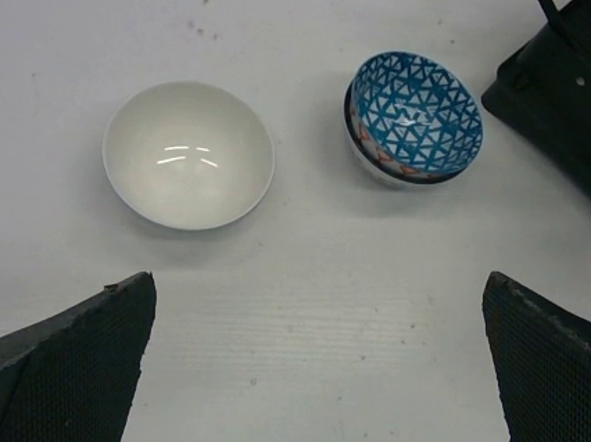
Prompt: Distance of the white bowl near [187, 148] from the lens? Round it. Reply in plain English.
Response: It's 44 cm away.

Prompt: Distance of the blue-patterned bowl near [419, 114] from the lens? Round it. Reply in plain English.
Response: It's 49 cm away.

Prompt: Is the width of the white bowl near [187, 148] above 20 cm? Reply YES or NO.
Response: NO.

